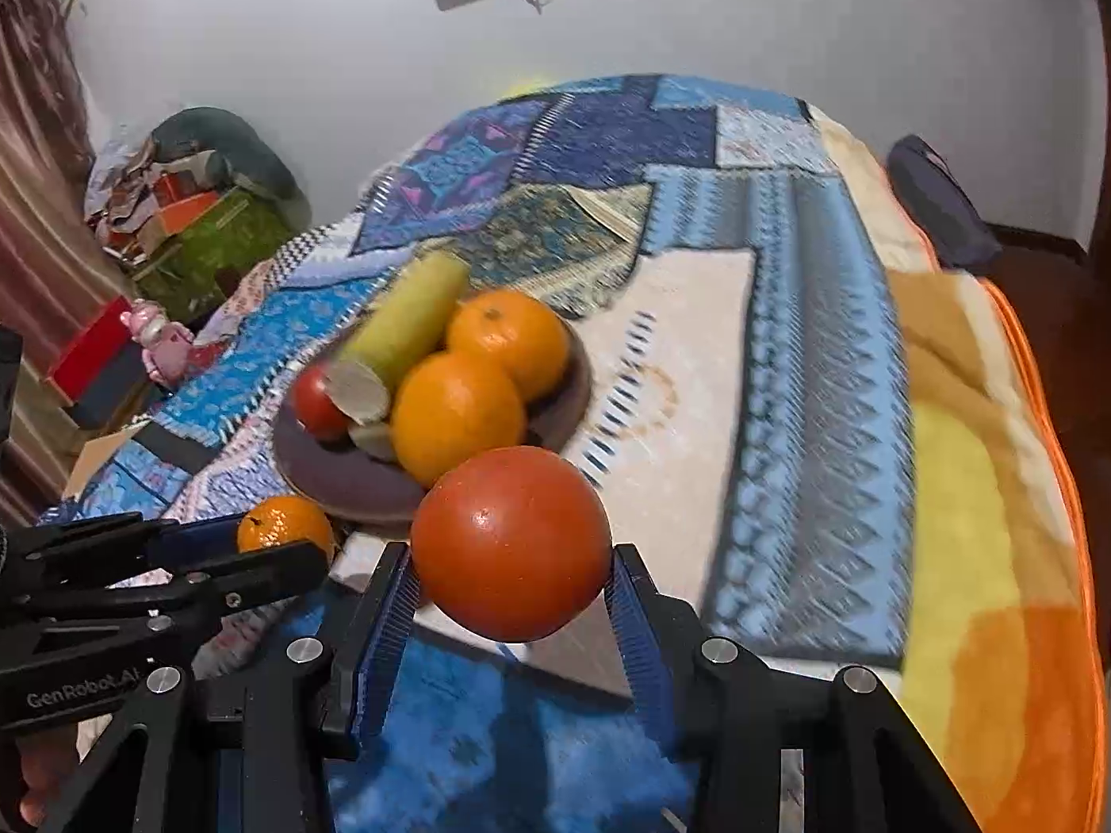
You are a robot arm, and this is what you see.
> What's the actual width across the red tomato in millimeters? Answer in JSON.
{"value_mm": 44}
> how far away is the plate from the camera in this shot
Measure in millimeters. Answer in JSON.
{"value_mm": 260}
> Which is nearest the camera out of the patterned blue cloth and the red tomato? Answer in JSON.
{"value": "red tomato"}
